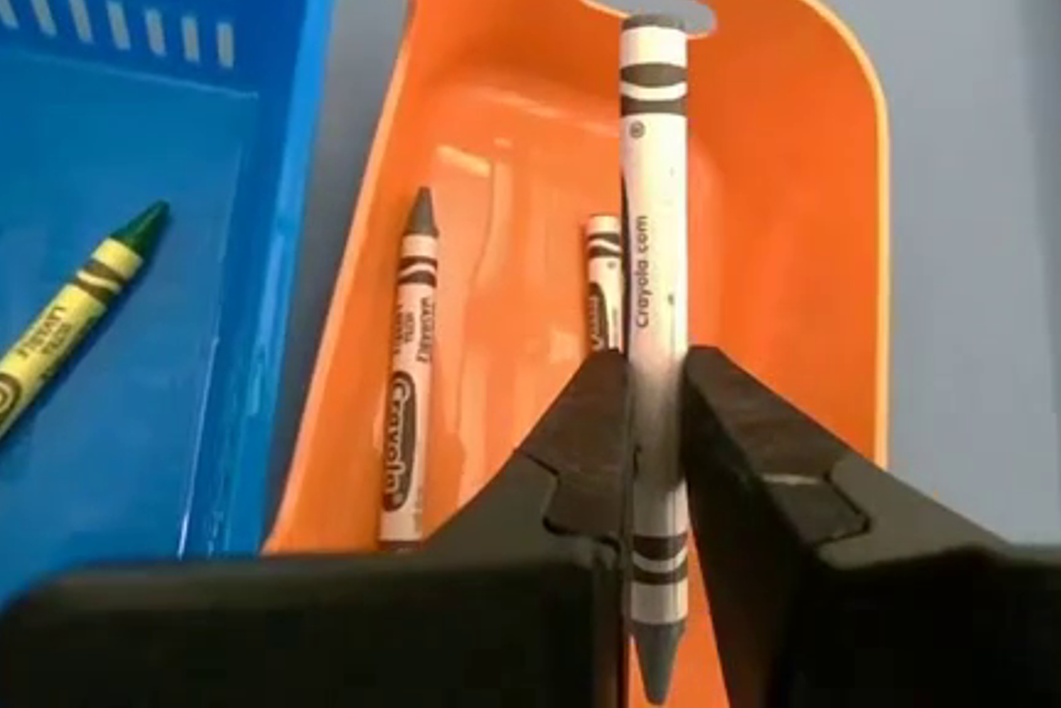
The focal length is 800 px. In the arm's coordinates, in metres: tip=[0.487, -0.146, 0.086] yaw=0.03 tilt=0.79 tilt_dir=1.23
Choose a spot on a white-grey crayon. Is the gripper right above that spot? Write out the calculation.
White-grey crayon: pixel (649, 192)
Spot straight below the gripper: (499, 471)
Offset right in the image: about -0.008 m (measured in the arm's xy plane; from this camera angle, the point appears right of the landing spot)
Offset up in the image: about 0.022 m
Image right, in the arm's axes = (cos(yaw), sin(yaw)) = (cos(0.03), sin(0.03)) = (1.000, 0.030)
Image up, in the arm's axes = (-sin(yaw), cos(yaw)) = (-0.030, 1.000)
Move = offset right * image right + offset up * image up = -0.008 * (1.000, 0.030) + 0.022 * (-0.030, 1.000) = (-0.009, 0.022) m
Target = tip + move = (0.487, -0.146) + (-0.009, 0.022) = (0.478, -0.124) m
Distance to move = sqrt((-0.009)^2 + 0.022^2) = 0.024 m
Lined up (within 0.02 m)? 0.024 >= 0.02, so no
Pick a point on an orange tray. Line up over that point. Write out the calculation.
Orange tray: pixel (779, 143)
Spot straight below the gripper: (499, 471)
Offset right in the image: about 0.057 m
Offset up in the image: about 0.075 m
Image right, in the arm's axes = (cos(yaw), sin(yaw)) = (cos(0.03), sin(0.03)) = (1.000, 0.030)
Image up, in the arm's axes = (-sin(yaw), cos(yaw)) = (-0.030, 1.000)
Move = offset right * image right + offset up * image up = 0.057 * (1.000, 0.030) + 0.075 * (-0.030, 1.000) = (0.055, 0.077) m
Target = tip + move = (0.487, -0.146) + (0.055, 0.077) = (0.542, -0.069) m
Distance to move = sqrt(0.055^2 + 0.077^2) = 0.095 m
Lined up before the move (within 0.02 m)? 0.095 >= 0.02, so no
